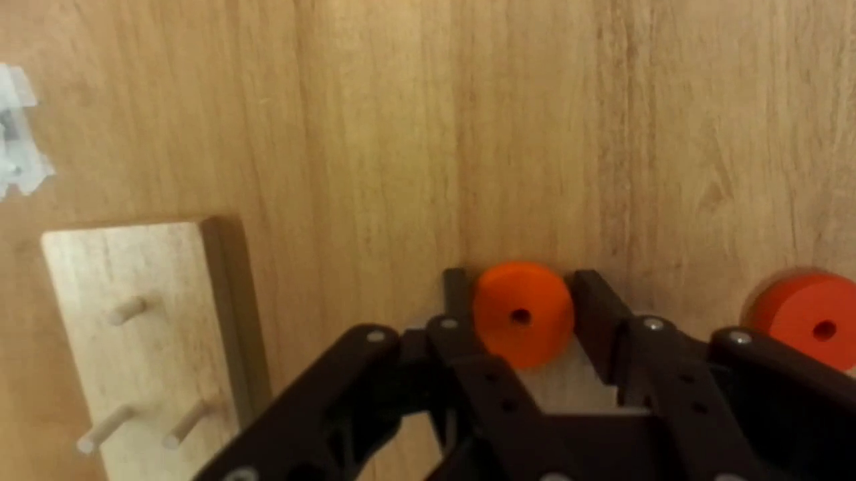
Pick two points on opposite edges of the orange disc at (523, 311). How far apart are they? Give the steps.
Physical size ~ 3.6 cm
Edge pixels: (517, 261), (530, 368)
Apparent size = sqrt((530 - 517)**2 + (368 - 261)**2) = 108 px
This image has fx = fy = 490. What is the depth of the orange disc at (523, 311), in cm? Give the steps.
Distance = focal length * physical size / apparent size = 490 * 3.6 / 108 = 16.3 cm
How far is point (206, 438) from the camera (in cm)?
17.5
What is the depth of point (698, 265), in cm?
16.7
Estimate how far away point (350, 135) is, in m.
0.16
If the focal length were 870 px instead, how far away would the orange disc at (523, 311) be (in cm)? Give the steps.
Distance = focal length * physical size / apparent size = 870 * 3.6 / 108 = 29.0 cm
